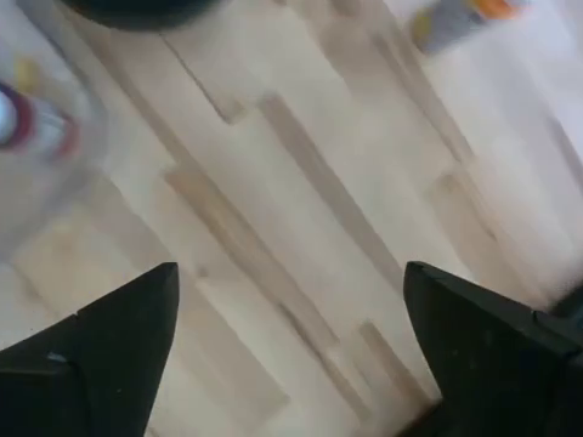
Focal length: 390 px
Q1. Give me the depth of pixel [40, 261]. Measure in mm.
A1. 260

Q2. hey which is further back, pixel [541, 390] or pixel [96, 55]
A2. pixel [96, 55]

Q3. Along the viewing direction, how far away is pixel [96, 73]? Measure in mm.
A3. 256

